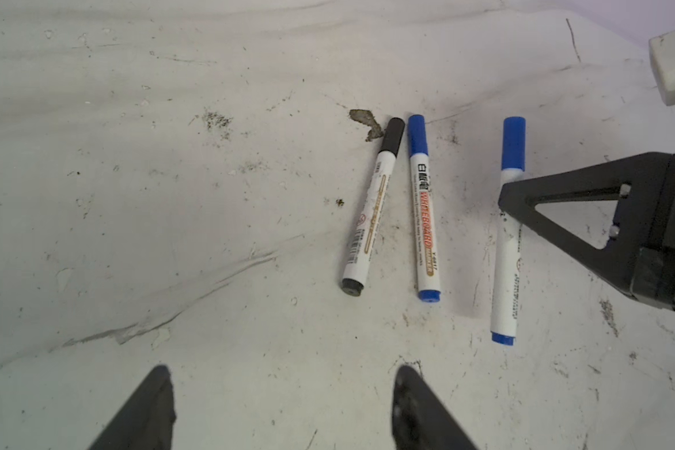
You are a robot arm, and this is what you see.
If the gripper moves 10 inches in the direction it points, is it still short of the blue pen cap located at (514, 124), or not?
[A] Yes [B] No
B
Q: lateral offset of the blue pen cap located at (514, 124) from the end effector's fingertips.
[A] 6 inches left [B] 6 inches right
B
